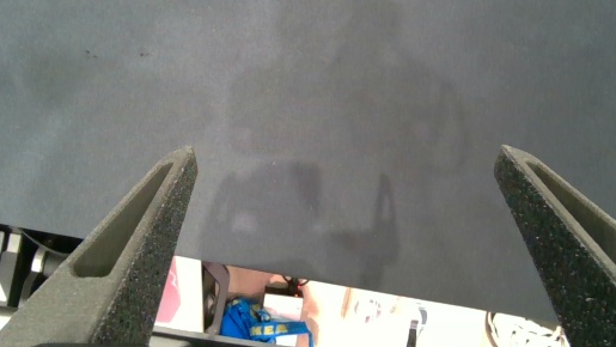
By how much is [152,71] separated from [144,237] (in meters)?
0.192

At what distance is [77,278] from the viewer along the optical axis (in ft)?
0.242

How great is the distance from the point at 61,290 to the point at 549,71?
312mm

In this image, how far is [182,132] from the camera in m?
0.252

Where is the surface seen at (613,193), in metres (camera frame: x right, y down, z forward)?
(0.225, 0.015, 0.283)

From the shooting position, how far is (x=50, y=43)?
0.241 meters

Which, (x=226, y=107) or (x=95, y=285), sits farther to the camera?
(x=226, y=107)

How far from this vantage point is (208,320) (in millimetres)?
897

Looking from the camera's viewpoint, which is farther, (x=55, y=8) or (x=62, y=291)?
(x=55, y=8)

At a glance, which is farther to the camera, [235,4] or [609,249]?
[235,4]

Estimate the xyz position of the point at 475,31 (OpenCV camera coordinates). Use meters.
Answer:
(0.116, -0.098, 0.268)

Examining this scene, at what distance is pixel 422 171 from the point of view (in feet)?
0.882

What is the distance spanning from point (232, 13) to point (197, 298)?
757mm

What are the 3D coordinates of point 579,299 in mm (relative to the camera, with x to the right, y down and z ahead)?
(59, 27, 83)

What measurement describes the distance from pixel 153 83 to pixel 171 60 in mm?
18

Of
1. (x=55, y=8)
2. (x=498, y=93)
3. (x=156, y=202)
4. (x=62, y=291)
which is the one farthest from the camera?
(x=498, y=93)

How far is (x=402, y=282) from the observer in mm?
271

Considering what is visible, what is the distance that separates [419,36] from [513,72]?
0.239 ft

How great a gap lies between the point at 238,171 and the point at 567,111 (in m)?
0.237

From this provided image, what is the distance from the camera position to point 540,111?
27.5 centimetres

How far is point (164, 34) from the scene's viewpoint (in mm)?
247

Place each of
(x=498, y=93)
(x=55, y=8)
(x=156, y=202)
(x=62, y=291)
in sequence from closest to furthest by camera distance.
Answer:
(x=62, y=291) → (x=156, y=202) → (x=55, y=8) → (x=498, y=93)

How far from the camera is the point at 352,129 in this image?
0.263 m
